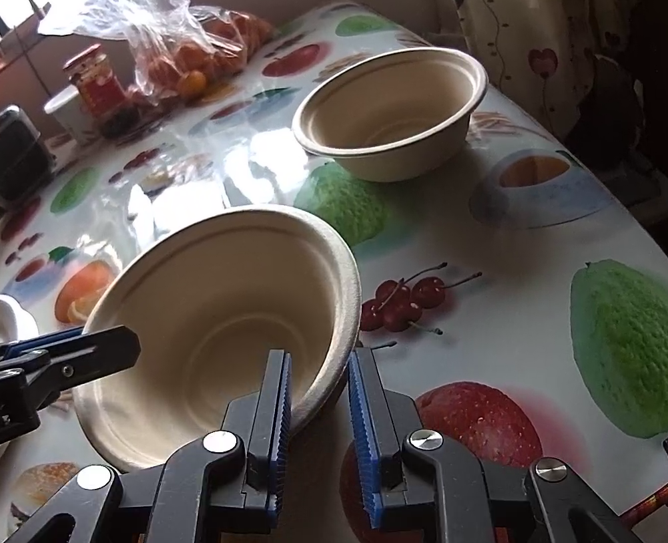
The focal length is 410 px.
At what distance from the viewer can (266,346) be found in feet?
0.619

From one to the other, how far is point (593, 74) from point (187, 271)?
625 mm

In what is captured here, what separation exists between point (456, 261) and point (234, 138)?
10.53 inches

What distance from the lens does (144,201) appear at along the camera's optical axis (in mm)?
355

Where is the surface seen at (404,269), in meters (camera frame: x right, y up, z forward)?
(0.038, 0.001, 0.220)

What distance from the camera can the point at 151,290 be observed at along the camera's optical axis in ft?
0.614

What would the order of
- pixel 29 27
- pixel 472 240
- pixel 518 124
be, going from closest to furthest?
pixel 472 240 < pixel 518 124 < pixel 29 27

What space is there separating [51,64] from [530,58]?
880mm

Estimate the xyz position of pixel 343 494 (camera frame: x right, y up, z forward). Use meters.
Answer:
(0.005, -0.094, 0.155)

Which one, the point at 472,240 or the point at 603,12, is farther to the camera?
the point at 603,12

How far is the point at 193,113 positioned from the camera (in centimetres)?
46.5

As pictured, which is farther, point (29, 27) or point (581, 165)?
point (29, 27)

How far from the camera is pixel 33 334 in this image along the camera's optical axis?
257 mm

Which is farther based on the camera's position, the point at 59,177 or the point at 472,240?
the point at 59,177

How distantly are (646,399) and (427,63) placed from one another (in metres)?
0.256

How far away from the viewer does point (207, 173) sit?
35.1 cm

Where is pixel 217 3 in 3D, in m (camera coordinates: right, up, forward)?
(-0.207, 0.489, 0.612)

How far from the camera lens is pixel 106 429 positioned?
13.5cm

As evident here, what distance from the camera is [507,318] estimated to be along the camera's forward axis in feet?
0.592

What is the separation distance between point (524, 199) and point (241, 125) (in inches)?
11.43

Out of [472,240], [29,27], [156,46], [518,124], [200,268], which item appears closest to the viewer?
[200,268]

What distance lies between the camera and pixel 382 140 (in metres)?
0.293

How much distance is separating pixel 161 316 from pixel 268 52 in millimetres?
495
